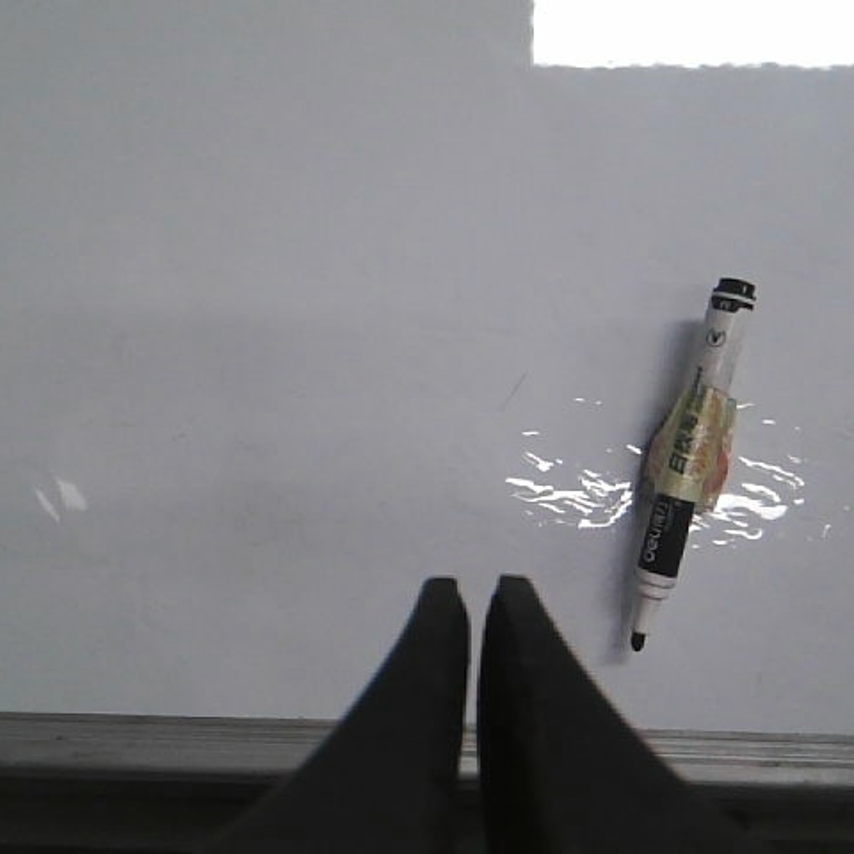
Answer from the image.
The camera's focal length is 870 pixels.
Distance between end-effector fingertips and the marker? 20.4 centimeters
